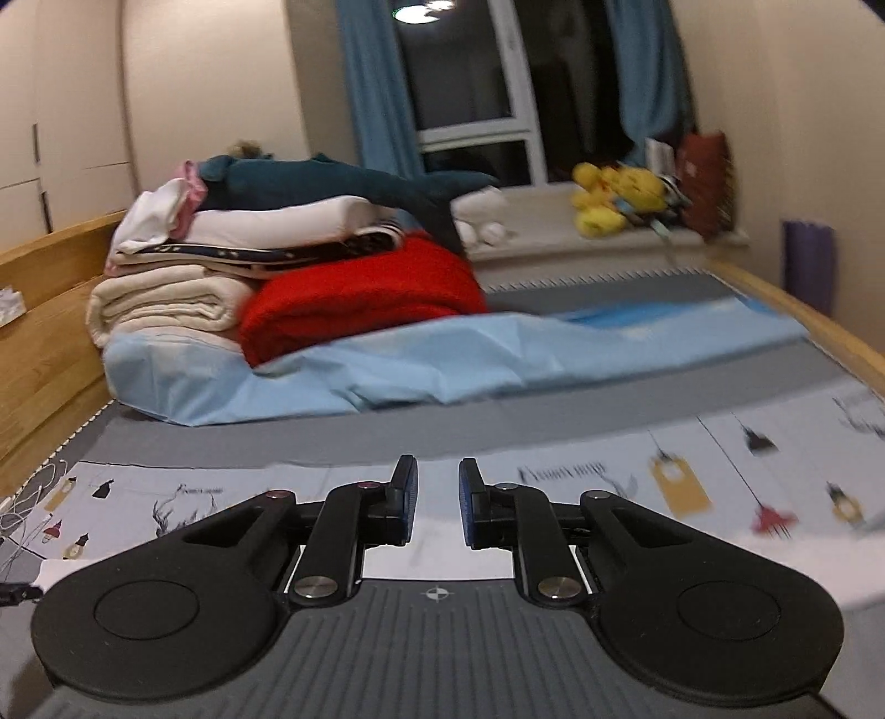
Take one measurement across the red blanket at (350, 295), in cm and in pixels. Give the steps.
Physical size ≈ 54.9 cm
Edges: (242, 321), (470, 267)
Apparent size = √((470 - 242)² + (321 - 267)²) = 234 px
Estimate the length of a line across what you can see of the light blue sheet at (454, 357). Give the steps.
Physical size ≈ 16.4 cm
Edges: (453, 318), (457, 402)
Apparent size = √((457 - 453)² + (402 - 318)²) = 84 px
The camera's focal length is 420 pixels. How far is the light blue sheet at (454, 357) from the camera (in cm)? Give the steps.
Depth = focal length × physical size / apparent size = 420 × 16.4 / 84 = 82.0 cm
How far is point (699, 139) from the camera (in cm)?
106.9
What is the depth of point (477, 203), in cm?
128.9
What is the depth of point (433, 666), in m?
0.042
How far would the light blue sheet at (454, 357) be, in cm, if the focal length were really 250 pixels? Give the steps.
Depth = focal length × physical size / apparent size = 250 × 16.4 / 84 = 48.8 cm
